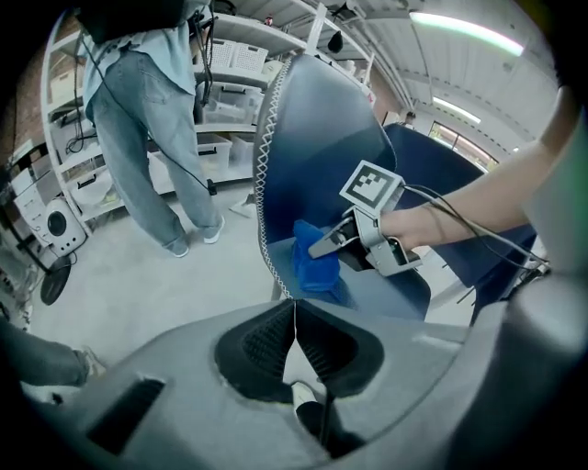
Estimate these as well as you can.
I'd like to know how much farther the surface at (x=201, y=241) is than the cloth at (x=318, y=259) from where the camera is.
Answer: 19.9 in
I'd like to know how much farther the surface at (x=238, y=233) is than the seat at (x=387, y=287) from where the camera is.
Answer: 23.2 in
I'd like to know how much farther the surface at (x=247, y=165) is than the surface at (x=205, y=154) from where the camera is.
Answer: 15.4 in
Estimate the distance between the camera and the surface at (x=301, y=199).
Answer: 10.5 in
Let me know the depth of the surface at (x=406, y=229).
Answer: 6.5 in
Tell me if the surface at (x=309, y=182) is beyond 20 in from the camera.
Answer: No
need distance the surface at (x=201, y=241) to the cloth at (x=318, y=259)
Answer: 31.0 in
